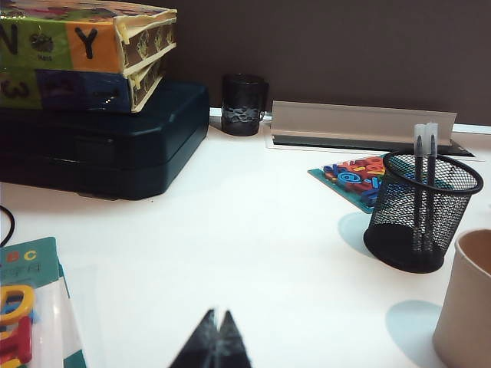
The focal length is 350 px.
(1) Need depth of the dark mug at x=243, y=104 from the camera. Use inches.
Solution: ~24.7 in
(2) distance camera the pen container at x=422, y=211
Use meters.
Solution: ~0.329 m
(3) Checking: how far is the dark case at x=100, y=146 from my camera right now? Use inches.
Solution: ~15.5 in
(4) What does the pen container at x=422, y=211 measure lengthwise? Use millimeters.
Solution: ~125 mm
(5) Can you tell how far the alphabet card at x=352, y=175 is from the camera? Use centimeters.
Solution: ~51.0 cm
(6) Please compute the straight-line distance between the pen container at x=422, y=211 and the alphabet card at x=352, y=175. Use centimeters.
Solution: ~18.5 cm
